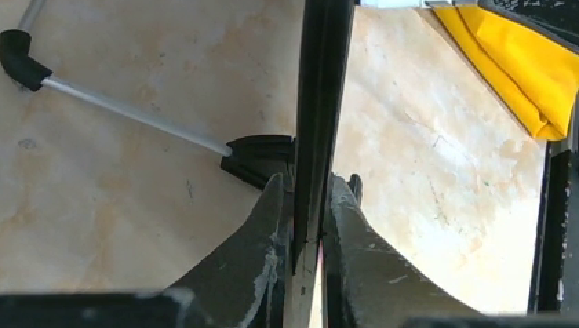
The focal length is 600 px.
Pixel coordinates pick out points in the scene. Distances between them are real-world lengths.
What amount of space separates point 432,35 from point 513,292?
189 millimetres

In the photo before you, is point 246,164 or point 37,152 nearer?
point 37,152

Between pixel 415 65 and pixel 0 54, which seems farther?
pixel 415 65

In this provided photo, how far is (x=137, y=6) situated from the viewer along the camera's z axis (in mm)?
277

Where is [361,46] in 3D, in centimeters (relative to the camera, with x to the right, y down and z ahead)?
(4.6, -7.6, 37.5)

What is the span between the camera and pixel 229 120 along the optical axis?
28.9 centimetres

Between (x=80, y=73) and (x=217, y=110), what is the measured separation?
66mm

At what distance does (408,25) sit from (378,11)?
1.26 inches

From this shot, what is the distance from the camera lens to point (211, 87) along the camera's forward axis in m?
0.289

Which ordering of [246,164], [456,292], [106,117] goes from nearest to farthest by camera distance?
[106,117]
[246,164]
[456,292]

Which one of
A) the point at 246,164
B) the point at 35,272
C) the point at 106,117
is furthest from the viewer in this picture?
the point at 246,164

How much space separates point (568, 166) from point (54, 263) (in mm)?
407

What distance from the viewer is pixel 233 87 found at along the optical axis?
11.70 inches

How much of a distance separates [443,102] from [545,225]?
0.420 feet

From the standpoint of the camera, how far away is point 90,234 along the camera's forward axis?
230 millimetres

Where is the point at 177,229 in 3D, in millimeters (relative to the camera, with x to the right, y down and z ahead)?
(-47, 27, 253)

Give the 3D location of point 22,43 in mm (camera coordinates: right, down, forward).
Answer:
(-105, -48, 233)

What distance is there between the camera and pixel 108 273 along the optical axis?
229mm

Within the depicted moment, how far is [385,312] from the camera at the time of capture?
0.077 meters

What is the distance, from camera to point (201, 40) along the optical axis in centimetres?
29.4

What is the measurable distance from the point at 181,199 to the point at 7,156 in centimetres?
7.1

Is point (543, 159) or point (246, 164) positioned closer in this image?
point (246, 164)

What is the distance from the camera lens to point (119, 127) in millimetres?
251
